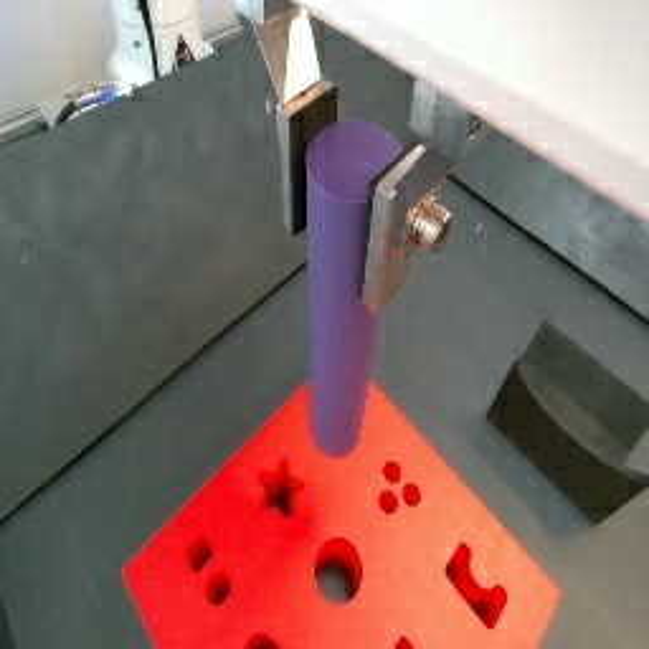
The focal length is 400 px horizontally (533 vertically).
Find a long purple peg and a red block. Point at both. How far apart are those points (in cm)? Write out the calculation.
Long purple peg: pixel (343, 282), depth: about 15.0 cm
Red block: pixel (257, 546), depth: about 29.3 cm
Gap in the image plane: about 14.5 cm
Depth gap = 29.3 - 15.0 = 14.3 cm
Total distance = sqrt(gap in the image plane^2 + depth gap^2) = sqrt(14.5^2 + 14.3^2) = 20.4 cm
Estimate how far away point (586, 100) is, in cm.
6.1
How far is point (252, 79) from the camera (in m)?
0.450
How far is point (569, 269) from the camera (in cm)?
51.6
